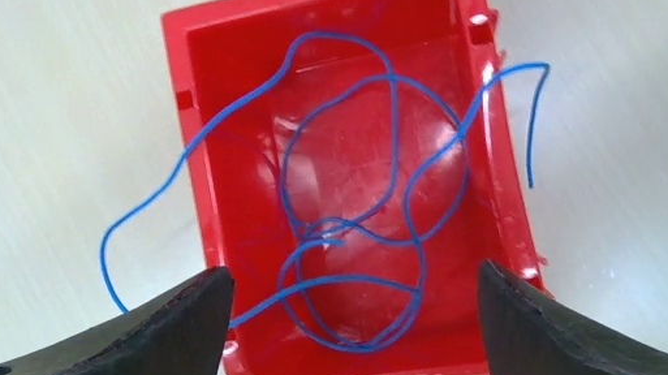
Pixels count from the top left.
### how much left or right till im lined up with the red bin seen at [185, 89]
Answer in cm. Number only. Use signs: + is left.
6.5

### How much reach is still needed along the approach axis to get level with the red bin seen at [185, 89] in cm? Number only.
7.9

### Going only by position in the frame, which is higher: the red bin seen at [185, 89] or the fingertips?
the red bin seen at [185, 89]

